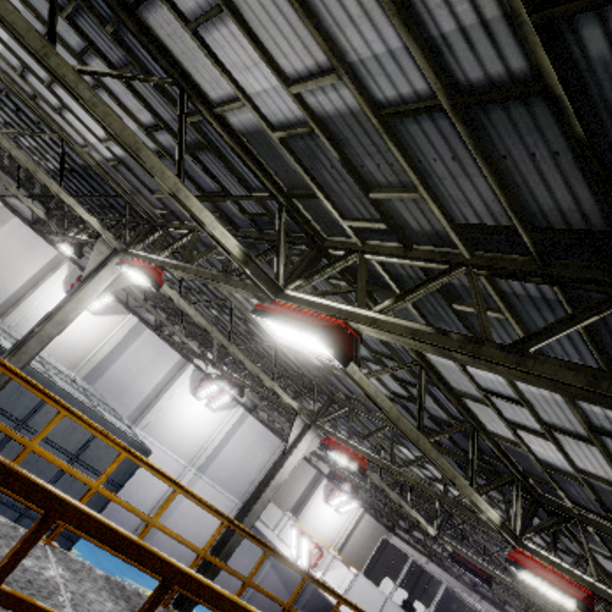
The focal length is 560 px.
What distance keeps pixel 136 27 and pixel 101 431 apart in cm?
503

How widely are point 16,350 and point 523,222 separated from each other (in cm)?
1195

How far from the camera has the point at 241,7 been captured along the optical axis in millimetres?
4902

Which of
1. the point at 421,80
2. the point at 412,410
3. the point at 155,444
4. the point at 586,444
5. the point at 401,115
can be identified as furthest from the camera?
the point at 155,444

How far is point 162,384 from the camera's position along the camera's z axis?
31512 millimetres

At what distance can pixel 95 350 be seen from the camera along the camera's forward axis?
29.4 meters

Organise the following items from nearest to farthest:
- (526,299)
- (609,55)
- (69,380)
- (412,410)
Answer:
(609,55) < (526,299) < (412,410) < (69,380)

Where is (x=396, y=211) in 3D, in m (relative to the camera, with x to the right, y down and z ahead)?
(1.02, -1.06, 6.10)

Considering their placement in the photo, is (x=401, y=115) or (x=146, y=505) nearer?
(x=401, y=115)

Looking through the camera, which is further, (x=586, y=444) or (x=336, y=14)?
(x=586, y=444)

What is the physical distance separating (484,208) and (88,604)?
6.14 m

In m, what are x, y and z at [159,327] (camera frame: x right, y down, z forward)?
(-7.21, 0.85, 30.69)

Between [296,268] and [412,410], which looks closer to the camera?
[296,268]

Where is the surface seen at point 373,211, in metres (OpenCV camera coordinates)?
(0.81, -1.12, 6.46)

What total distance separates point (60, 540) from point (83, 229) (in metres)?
9.85

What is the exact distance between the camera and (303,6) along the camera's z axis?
4.25 metres

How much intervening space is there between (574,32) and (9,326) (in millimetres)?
26843

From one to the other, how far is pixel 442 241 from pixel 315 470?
33334 mm

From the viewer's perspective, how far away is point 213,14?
203 inches

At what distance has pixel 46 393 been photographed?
7.58 m

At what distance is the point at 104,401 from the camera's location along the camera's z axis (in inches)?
1035

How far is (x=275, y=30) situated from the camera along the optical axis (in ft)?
15.9

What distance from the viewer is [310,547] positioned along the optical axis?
28458 millimetres
